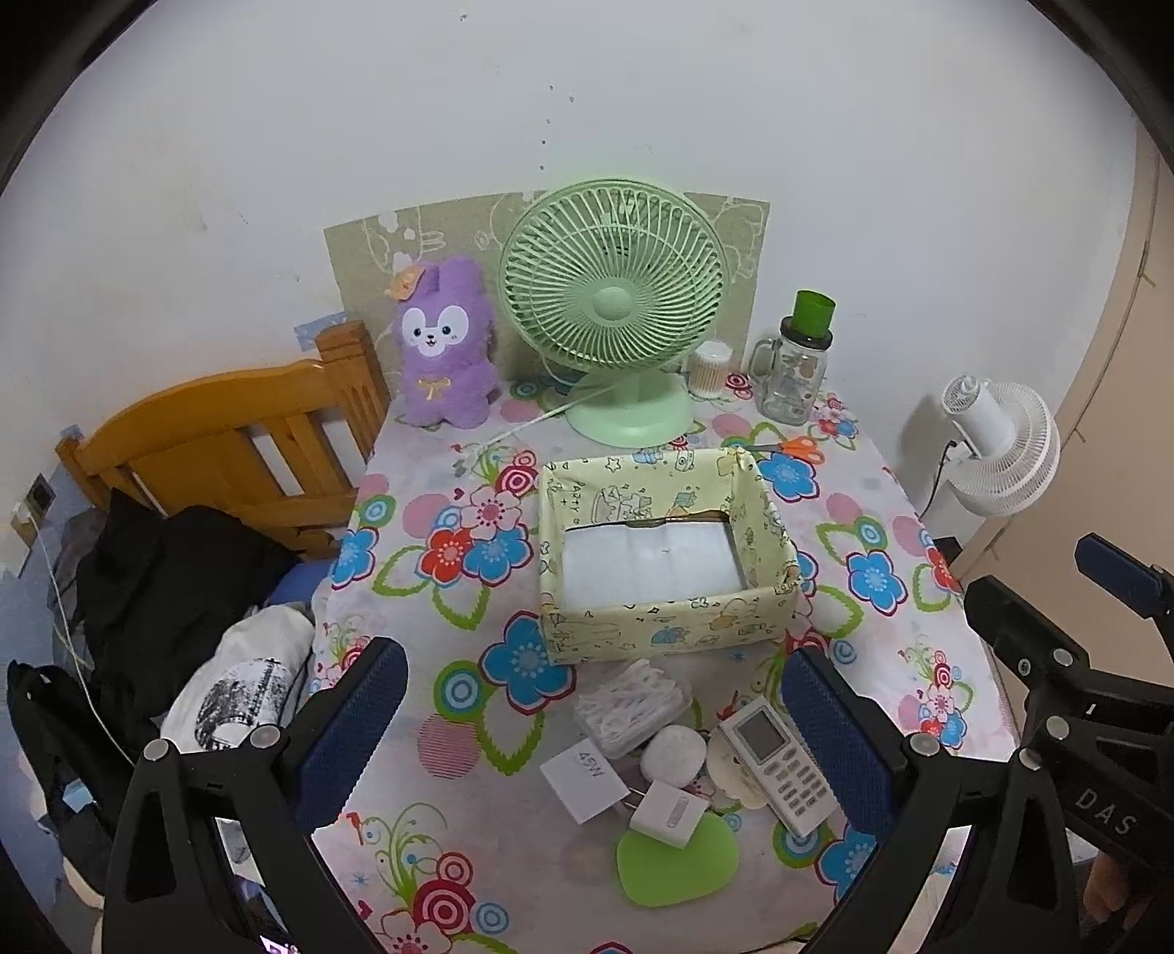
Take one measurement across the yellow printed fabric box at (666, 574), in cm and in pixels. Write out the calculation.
True size ≈ 17.4 cm
Edge pixels: (656, 455), (674, 651)
Size in pixels = √((674 − 656)² + (651 − 455)²) = 197 px
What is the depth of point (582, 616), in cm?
30.5
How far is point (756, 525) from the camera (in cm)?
38.4
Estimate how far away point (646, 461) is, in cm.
40.3
